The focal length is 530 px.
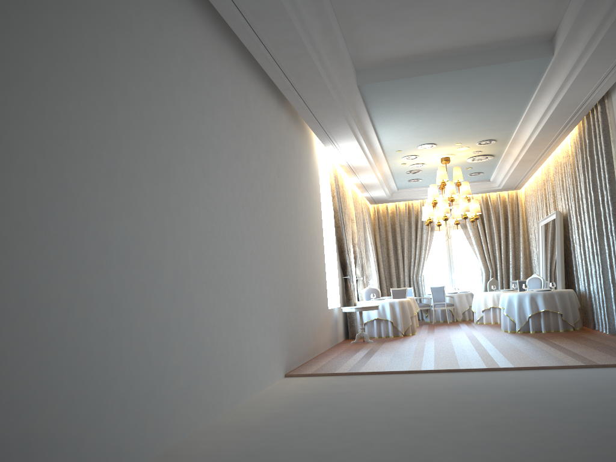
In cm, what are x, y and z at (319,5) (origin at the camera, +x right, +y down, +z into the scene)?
(12, -251, 595)

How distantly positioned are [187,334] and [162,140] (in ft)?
5.57

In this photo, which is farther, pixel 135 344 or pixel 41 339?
pixel 135 344

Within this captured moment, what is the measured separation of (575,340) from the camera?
927 centimetres

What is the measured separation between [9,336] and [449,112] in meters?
8.87

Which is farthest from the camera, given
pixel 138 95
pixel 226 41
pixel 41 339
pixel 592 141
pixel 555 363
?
pixel 592 141

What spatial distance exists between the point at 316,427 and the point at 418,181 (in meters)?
12.6

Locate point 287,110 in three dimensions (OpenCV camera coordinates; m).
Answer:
(-0.34, -2.03, 9.01)

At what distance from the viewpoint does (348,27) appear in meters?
7.08

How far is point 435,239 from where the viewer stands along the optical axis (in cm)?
2479

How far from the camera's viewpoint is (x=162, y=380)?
4190 mm

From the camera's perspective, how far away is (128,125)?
13.3 feet

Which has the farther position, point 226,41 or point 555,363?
point 555,363

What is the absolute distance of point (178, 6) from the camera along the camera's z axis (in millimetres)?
5114

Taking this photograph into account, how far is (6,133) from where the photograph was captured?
285 cm

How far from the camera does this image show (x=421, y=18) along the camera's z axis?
6956mm

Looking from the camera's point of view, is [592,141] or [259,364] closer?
[259,364]

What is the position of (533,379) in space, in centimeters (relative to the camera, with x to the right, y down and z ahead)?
(257, 169, 608)

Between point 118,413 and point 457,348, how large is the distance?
6822 millimetres

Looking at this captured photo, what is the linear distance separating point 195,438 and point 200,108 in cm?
312

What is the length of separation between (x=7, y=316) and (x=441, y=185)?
11.6m

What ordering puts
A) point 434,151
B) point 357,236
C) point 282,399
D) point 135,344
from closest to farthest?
point 135,344
point 282,399
point 434,151
point 357,236

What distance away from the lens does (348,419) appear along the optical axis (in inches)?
186
